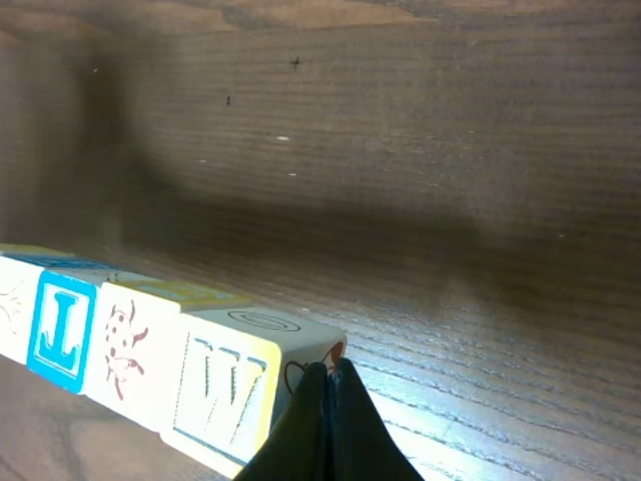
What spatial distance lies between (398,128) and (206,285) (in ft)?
0.362

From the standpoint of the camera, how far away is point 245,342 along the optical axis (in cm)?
9.1

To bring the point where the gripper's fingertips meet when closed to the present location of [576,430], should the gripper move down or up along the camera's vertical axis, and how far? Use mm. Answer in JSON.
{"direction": "down", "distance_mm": 26}

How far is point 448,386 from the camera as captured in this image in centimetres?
15.5

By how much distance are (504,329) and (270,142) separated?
12.3cm

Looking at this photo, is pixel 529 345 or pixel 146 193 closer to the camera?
pixel 529 345

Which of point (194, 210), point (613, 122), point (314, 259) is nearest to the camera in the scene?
point (613, 122)

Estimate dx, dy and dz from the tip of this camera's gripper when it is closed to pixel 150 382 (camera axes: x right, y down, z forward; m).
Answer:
(-0.039, -0.001, 0.006)

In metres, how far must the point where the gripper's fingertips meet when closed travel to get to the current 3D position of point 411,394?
0.076

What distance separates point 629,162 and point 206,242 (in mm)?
169

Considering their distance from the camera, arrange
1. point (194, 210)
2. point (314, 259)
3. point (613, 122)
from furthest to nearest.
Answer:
point (194, 210) > point (314, 259) > point (613, 122)

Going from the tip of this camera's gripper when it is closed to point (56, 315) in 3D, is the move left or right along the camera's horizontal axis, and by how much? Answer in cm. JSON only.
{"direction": "left", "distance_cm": 7.3}

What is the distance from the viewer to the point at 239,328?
0.310ft

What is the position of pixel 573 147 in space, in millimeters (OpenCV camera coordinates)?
(86, -32, 147)

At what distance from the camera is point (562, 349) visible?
5.60 inches

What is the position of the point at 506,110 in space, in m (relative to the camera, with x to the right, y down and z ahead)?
(0.068, -0.047, 0.157)

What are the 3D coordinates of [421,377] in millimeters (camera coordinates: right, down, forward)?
(37, 50, 159)

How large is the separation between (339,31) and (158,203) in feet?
0.393

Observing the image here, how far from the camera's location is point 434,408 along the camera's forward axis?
0.512 ft

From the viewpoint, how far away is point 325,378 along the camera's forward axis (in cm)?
8.7

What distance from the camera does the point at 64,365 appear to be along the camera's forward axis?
0.379 ft

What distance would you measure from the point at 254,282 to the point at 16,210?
178mm

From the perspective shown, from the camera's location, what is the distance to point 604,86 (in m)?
0.146

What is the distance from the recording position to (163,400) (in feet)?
0.322

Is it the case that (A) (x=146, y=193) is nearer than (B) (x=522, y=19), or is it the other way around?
(B) (x=522, y=19)

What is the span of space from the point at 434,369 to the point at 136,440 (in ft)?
0.488

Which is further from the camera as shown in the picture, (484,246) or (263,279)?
(263,279)
